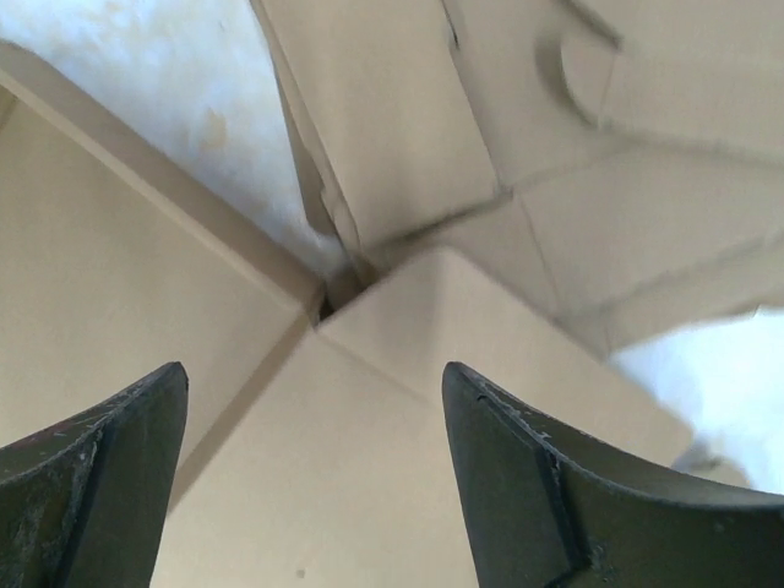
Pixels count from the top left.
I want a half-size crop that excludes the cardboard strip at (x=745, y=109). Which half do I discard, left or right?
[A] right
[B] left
A
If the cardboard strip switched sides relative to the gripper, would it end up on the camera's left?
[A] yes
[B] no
A
